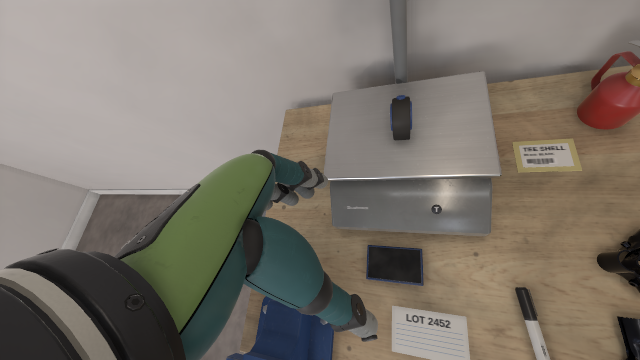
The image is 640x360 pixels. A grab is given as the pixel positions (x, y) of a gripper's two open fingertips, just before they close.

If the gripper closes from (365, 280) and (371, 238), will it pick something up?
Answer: No

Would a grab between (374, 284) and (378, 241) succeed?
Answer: Yes

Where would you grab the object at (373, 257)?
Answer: [[410, 243], [413, 289]]

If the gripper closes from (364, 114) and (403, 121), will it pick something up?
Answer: No

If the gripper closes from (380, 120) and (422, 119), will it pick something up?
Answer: Yes

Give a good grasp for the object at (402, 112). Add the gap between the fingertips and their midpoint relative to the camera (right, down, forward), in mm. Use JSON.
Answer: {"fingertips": [[385, 119], [417, 116]], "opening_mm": 57, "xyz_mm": [155, -118, 467]}

